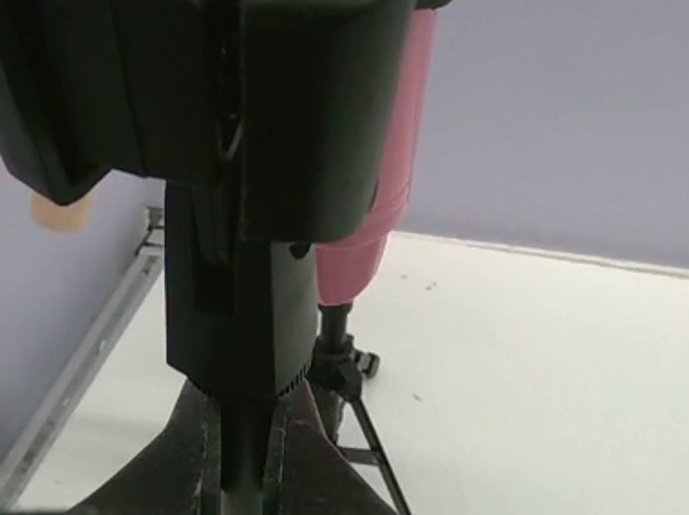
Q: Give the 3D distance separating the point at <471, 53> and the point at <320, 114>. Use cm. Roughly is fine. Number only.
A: 54
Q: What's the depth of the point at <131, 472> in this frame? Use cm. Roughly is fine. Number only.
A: 9
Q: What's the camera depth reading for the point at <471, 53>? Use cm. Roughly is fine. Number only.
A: 57
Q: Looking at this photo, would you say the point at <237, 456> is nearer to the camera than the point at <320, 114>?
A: no
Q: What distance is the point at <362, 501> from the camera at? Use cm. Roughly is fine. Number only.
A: 8
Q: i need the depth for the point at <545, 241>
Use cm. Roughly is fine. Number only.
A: 66
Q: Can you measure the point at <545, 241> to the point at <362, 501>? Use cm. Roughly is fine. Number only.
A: 61
